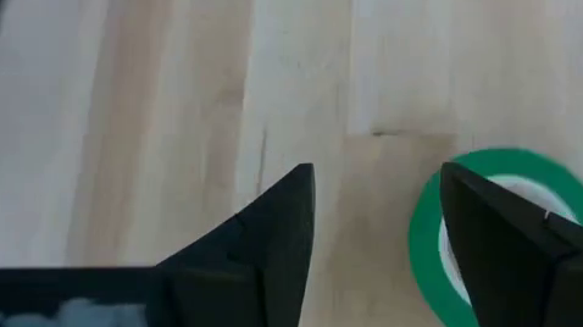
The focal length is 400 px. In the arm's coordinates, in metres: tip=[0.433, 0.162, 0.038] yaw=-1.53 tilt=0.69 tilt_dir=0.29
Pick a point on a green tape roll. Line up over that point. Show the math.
Green tape roll: pixel (495, 162)
Spot straight below the gripper: (402, 203)
Gap right in the image ≈ 0.033 m
Gap up in the image ≈ 0.012 m
Image right, in the arm's axes = (cos(yaw), sin(yaw)) = (cos(-1.53), sin(-1.53)) = (0.041, -0.999)
Image up, in the arm's axes = (-sin(yaw), cos(yaw)) = (0.999, 0.041)
Move = gap right × image right + gap up × image up = 0.033 × (0.041, -0.999) + 0.012 × (0.999, 0.041) = (0.013, -0.032) m
New position = tip + move = (0.433, 0.162) + (0.013, -0.032) = (0.446, 0.130) m
Distance to move = √(0.013² + (-0.032)²) = 0.035 m
Already lined up (within 0.02 m)? 0.035 ≥ 0.02, so no
